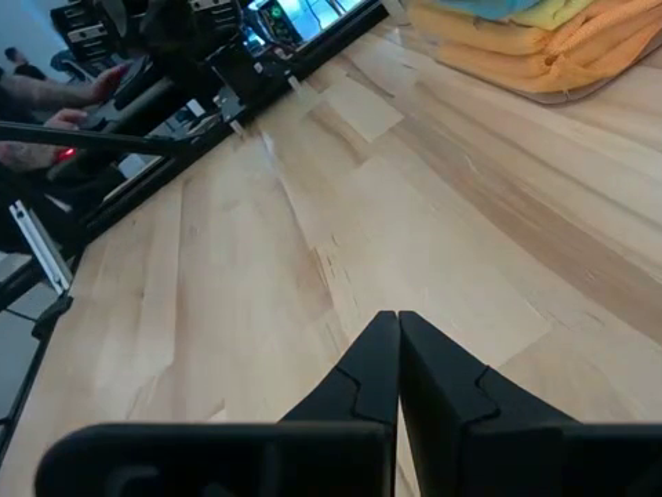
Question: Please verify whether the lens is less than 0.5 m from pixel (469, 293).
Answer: yes

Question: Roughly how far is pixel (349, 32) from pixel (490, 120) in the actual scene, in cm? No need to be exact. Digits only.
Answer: 43

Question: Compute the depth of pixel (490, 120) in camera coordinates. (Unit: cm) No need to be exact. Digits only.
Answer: 34

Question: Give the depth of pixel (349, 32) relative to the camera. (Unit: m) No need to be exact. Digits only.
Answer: 0.69

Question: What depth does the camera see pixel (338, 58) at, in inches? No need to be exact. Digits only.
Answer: 26

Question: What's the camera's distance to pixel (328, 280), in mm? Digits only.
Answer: 318

